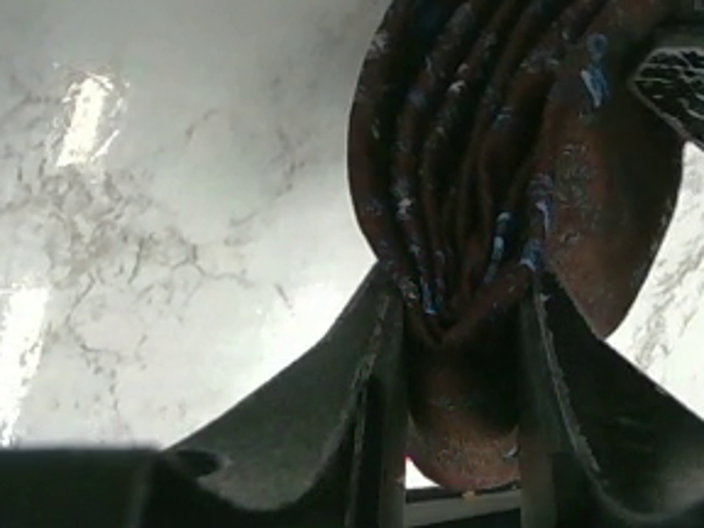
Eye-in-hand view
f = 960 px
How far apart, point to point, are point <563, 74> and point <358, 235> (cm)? I'd say 6.7 centimetres.
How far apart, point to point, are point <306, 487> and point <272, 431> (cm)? I'd say 1.9 centimetres.
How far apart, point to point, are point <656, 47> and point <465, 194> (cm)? I'd say 4.4 centimetres.
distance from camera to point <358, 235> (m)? Close to 0.203 metres.
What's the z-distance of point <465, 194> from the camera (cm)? Depth: 14.6 centimetres.
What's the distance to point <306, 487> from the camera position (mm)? Depth: 67 millimetres.
